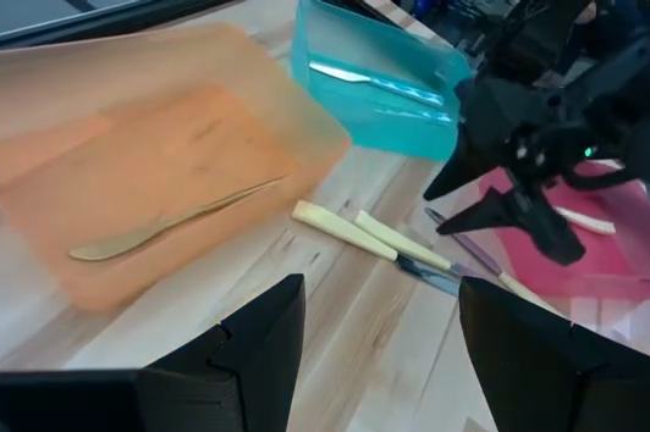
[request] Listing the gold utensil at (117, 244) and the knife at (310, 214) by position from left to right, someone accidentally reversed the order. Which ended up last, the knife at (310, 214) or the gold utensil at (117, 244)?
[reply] the gold utensil
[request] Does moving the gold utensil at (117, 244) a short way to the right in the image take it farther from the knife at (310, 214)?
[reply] no
